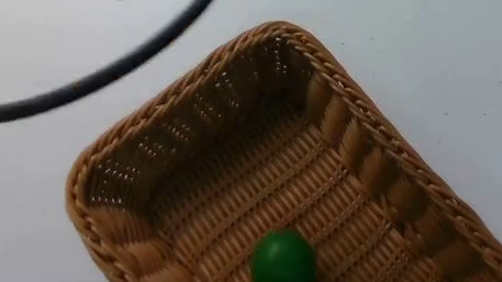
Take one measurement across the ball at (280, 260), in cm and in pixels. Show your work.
Real size ≈ 4.2 cm
Edge pixels: (251, 260), (315, 260)
Size in pixels = 315 - 251 = 64 px
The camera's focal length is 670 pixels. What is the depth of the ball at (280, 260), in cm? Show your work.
Depth = focal length · real size / size in pixels = 670 · 4.2 / 64 = 44.0 cm
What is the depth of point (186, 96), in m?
0.445
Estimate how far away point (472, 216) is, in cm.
40.6
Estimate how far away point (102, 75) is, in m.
0.522
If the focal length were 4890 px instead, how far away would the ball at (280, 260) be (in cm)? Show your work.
Depth = focal length · real size / size in pixels = 4890 · 4.2 / 64 = 320.9 cm
